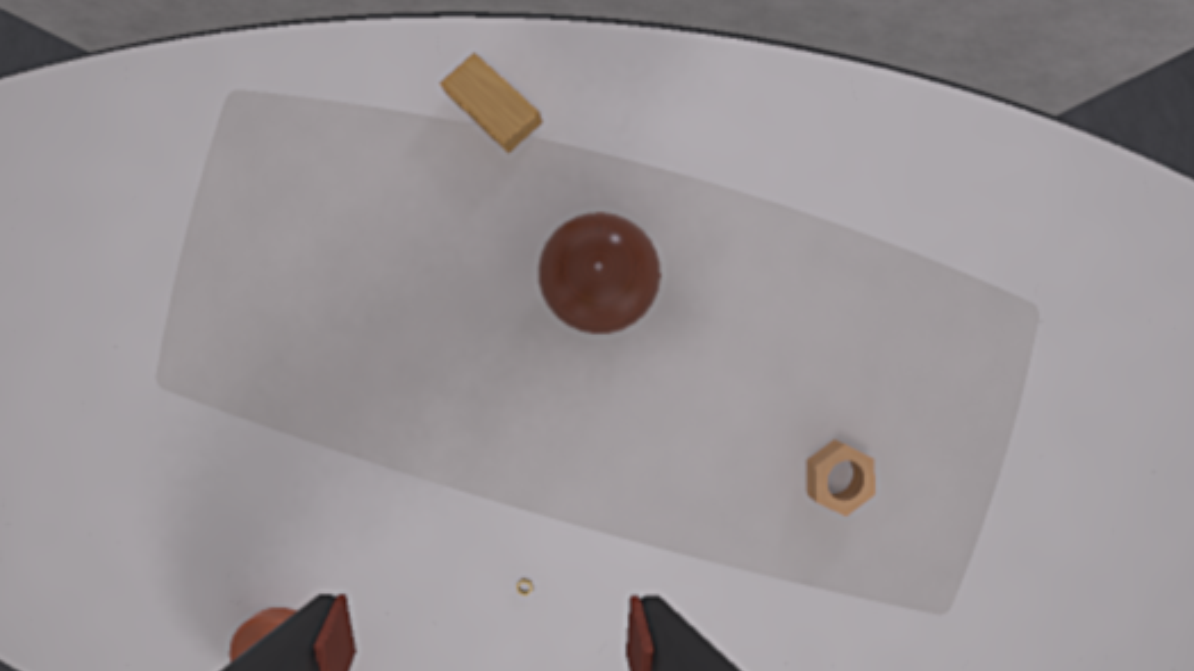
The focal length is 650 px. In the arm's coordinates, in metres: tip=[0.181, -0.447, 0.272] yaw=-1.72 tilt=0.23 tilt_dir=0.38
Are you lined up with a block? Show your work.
Block: at (492, 103)
Spot straight below the gripper: (565, 445)
Error right in the image ≈ -0.039 m
Error up in the image ≈ 0.204 m
Image right, in the arm's axes = (cos(yaw), sin(yaw)) = (cos(-1.72), sin(-1.72)) = (-0.149, -0.989)
Image up, in the arm's axes = (-sin(yaw), cos(yaw)) = (0.989, -0.149)
Move = error right × image right + error up × image up = -0.039 × (-0.149, -0.989) + 0.204 × (0.989, -0.149) = (0.208, 0.008) m
Target = tip + move = (0.181, -0.447) + (0.208, 0.008) = (0.389, -0.439) m
Distance to move = √(0.208² + 0.008²) = 0.208 m
Lined up (within 0.02 m)? 0.208 ≥ 0.02, so no
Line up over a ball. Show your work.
Ball: at (599, 274)
Spot straight below the gripper: (565, 445)
Error right in the image ≈ 0.022 m
Error up in the image ≈ 0.095 m
Image right, in the arm's axes = (cos(yaw), sin(yaw)) = (cos(-1.72), sin(-1.72)) = (-0.149, -0.989)
Image up, in the arm's axes = (-sin(yaw), cos(yaw)) = (0.989, -0.149)
Move = error right × image right + error up × image up = 0.022 × (-0.149, -0.989) + 0.095 × (0.989, -0.149) = (0.091, -0.036) m
Target = tip + move = (0.181, -0.447) + (0.091, -0.036) = (0.272, -0.483) m
Distance to move = √(0.091² + (-0.036)²) = 0.098 m
Lined up before moving (within 0.02 m)? 0.098 ≥ 0.02, so no
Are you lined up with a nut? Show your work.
Nut: at (856, 485)
Spot straight below the gripper: (565, 445)
Error right in the image ≈ 0.179 m
Error up in the image ≈ -0.025 m
Image right, in the arm's axes = (cos(yaw), sin(yaw)) = (cos(-1.72), sin(-1.72)) = (-0.149, -0.989)
Image up, in the arm's axes = (-sin(yaw), cos(yaw)) = (0.989, -0.149)
Move = error right × image right + error up × image up = 0.179 × (-0.149, -0.989) + (-0.025) × (0.989, -0.149) = (-0.051, -0.173) m
Target = tip + move = (0.181, -0.447) + (-0.051, -0.173) = (0.130, -0.620) m
Distance to move = √((-0.051)² + (-0.173)²) = 0.180 m
Lined up (within 0.02 m)? 0.180 ≥ 0.02, so no
